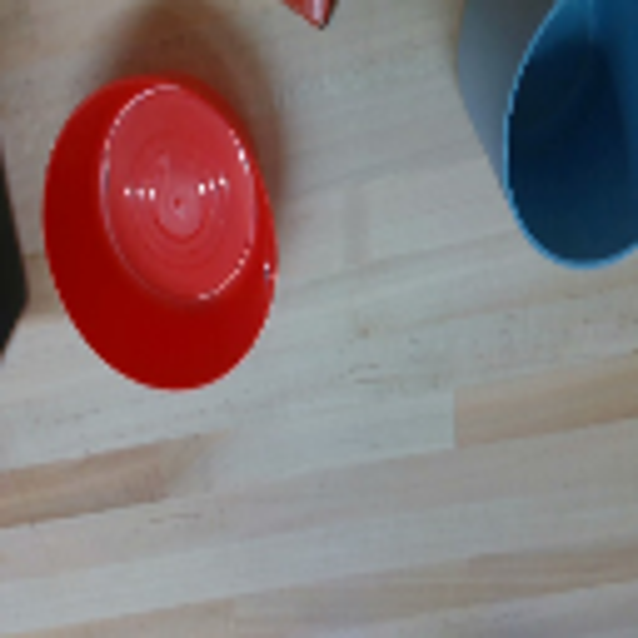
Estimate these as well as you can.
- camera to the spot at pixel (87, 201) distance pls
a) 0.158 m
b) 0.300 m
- b
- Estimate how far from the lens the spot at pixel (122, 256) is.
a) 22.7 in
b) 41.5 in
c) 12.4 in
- c
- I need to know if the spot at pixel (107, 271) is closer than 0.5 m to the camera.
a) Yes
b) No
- a
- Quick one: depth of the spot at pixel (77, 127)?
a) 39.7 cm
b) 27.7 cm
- b
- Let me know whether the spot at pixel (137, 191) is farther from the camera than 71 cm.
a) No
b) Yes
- a
